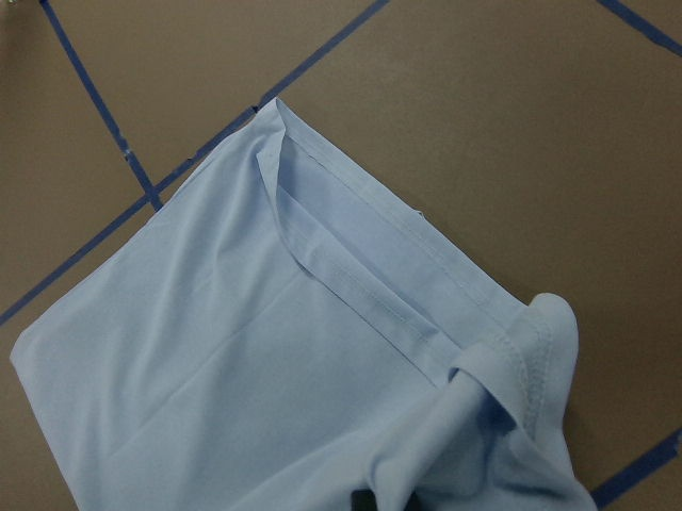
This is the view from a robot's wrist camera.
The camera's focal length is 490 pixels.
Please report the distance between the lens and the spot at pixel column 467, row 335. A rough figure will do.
34 centimeters
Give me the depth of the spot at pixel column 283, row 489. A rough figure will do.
35 centimeters
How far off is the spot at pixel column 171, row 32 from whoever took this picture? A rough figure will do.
52 centimeters
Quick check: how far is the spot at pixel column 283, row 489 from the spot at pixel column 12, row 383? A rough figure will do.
29 centimeters
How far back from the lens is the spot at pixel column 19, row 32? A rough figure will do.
61 centimeters
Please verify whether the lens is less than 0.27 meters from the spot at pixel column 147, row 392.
no
